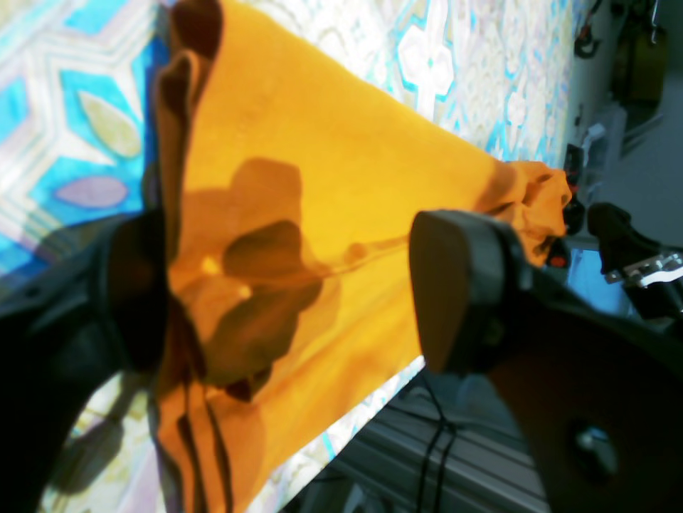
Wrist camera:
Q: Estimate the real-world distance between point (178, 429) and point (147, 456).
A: 1.2 centimetres
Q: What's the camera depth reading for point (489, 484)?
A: 28.6 centimetres
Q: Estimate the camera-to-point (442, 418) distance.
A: 32.3 centimetres
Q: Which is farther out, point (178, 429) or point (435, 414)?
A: point (435, 414)
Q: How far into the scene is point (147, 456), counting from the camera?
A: 10.7 centimetres
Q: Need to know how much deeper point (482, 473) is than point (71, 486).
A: 20.0 centimetres
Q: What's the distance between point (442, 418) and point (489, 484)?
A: 5.4 centimetres
